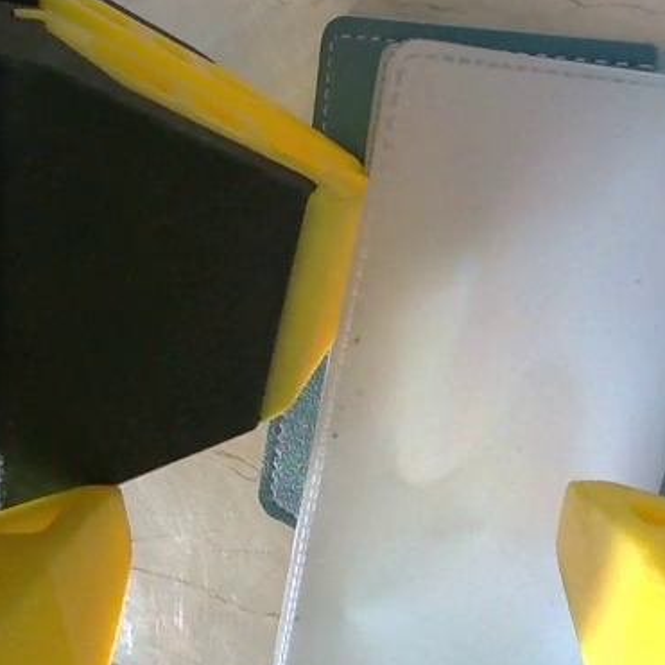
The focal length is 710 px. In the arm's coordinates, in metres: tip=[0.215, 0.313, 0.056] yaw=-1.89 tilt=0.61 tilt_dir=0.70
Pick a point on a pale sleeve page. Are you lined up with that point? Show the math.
Pale sleeve page: at (554, 325)
Going straight down, the gripper lands at: (454, 419)
Gap right in the image ≈ 0.018 m
Gap up in the image ≈ 0.020 m
Image right, in the arm's axes = (cos(yaw), sin(yaw)) = (cos(-1.89), sin(-1.89)) = (-0.314, -0.949)
Image up, in the arm's axes = (-sin(yaw), cos(yaw)) = (0.949, -0.314)
Move = gap right * image right + gap up * image up = 0.018 * (-0.314, -0.949) + 0.020 * (0.949, -0.314) = (0.013, -0.023) m
Goal = tip + move = (0.215, 0.313) + (0.013, -0.023) = (0.228, 0.290) m
Length of the move = sqrt(0.013^2 + (-0.023)^2) = 0.026 m
Lined up (within 0.02 m)? 0.026 >= 0.02, so no
